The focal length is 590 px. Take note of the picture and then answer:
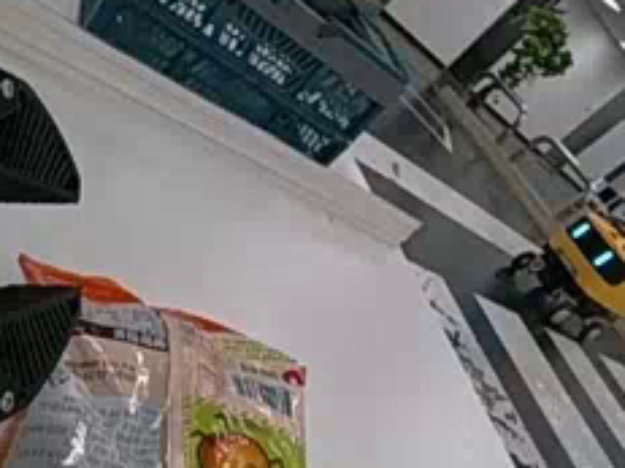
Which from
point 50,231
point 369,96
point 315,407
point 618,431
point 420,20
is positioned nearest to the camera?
point 50,231

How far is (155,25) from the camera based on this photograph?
52.1cm

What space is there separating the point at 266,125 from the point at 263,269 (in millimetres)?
188

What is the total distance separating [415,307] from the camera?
26.28 inches

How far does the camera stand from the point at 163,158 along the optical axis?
1.644 ft

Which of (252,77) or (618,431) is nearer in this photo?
(252,77)

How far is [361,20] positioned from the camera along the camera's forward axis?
0.745m

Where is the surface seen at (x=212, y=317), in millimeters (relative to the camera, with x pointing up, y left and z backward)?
(-59, 71, -408)

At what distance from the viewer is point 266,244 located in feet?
1.743

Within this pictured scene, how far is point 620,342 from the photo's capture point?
5.767 m

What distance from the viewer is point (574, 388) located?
3.709 meters

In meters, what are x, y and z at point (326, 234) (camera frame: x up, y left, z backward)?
(0.000, -0.013, -0.635)

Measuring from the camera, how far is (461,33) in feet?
37.231

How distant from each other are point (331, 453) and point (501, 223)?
17.635ft

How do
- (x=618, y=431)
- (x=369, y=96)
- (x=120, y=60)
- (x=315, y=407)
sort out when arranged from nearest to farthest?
(x=315, y=407) → (x=120, y=60) → (x=369, y=96) → (x=618, y=431)

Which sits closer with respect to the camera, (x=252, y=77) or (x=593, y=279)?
(x=252, y=77)

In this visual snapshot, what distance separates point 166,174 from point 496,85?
28.779 feet

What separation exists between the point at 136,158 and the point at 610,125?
605.54 inches

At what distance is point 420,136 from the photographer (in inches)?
220.85

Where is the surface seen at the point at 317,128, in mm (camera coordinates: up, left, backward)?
(114, -4, -639)

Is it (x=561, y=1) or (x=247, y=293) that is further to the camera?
(x=561, y=1)

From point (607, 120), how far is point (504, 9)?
440.8 centimetres

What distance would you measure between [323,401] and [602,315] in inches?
183.79
